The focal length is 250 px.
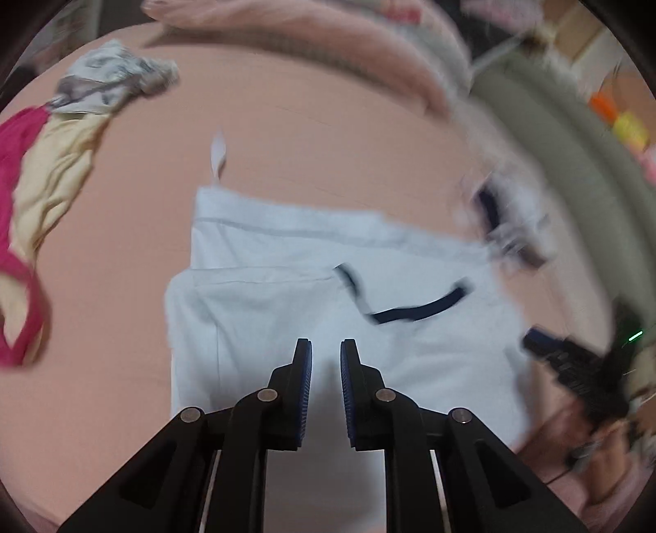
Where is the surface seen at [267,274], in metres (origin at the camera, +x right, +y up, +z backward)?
(-0.040, 0.002, -0.174)

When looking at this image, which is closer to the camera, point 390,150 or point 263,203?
point 263,203

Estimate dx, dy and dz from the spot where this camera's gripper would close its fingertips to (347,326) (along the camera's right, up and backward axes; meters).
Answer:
(0.017, -0.001, -0.053)

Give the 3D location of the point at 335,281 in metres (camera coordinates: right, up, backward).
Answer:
(0.009, -0.002, -0.192)

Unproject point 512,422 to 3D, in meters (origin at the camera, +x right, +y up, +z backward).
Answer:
(0.236, -0.181, -0.210)

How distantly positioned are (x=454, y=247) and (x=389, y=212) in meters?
0.098

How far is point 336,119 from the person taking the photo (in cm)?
33.1

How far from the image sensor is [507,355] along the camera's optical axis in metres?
0.249

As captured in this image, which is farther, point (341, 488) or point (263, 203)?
point (263, 203)

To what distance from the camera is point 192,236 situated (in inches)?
6.74

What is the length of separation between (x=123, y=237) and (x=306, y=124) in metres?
0.264

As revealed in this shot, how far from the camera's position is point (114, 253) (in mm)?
139

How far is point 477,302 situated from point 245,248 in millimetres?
259

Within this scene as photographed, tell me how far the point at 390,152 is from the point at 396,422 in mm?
372

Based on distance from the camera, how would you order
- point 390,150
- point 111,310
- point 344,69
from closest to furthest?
point 111,310 → point 390,150 → point 344,69

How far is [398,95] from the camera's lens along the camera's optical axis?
53.6cm

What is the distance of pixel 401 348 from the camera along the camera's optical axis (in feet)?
0.636

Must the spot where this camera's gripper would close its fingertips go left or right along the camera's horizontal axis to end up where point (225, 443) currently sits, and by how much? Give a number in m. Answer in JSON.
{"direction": "left", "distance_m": 0.025}

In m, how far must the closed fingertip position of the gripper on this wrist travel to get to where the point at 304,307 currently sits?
0.048

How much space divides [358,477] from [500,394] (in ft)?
0.657

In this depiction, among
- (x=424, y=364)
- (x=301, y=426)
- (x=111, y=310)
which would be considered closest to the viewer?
(x=301, y=426)

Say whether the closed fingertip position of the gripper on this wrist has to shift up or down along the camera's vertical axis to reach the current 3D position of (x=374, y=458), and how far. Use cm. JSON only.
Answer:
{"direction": "down", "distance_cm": 9.5}

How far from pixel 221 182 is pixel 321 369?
0.179m

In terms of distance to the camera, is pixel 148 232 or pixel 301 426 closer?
pixel 301 426

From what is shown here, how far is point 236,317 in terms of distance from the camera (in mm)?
156

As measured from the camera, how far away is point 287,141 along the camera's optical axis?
26.2 centimetres

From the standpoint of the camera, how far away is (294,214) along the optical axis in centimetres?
21.1
